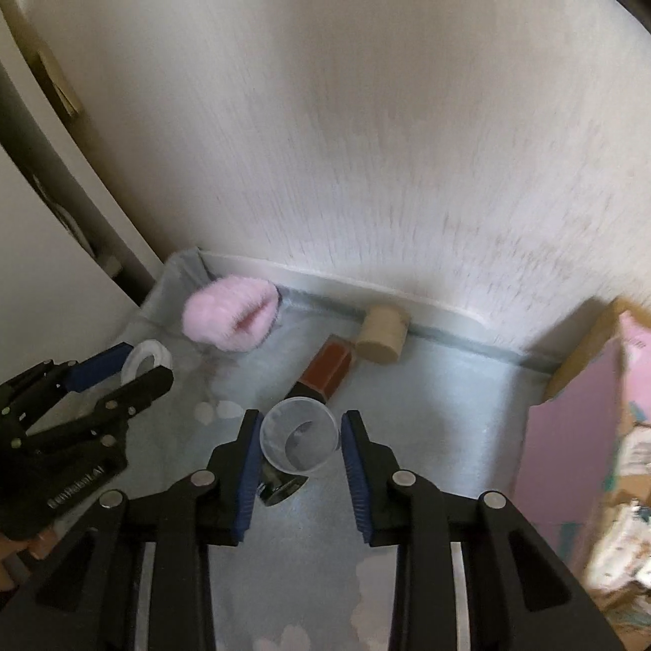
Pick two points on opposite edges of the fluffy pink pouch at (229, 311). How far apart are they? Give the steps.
Physical size ≈ 7.1 cm
Edges: (188, 299), (273, 324)
Size in the image = sqrt((273 - 188)^2 + (324 - 299)^2) = 89 px
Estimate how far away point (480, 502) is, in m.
0.064
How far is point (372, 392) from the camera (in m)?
0.208
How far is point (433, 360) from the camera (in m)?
0.208
